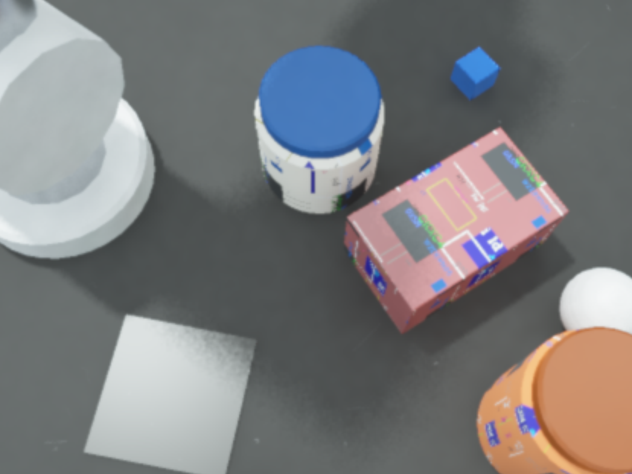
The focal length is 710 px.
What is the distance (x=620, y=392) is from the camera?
13.76 inches

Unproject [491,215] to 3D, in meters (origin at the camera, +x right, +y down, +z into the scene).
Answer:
(0.115, -0.014, 0.463)

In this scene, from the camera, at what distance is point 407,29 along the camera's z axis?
59.2 centimetres

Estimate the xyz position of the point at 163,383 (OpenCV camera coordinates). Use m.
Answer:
(-0.102, 0.098, 0.483)

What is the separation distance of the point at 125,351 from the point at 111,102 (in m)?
0.168

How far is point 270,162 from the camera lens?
48.4 cm

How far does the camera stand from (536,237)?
0.478 metres

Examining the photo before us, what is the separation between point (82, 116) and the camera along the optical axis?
41.8cm

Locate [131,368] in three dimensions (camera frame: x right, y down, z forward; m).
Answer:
(-0.124, 0.088, 0.487)

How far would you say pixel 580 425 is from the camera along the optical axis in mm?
344

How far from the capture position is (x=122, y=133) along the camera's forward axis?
20.28 inches

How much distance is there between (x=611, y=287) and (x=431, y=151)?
171 mm

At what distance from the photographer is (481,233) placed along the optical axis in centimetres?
45.8

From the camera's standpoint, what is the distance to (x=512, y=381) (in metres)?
0.397
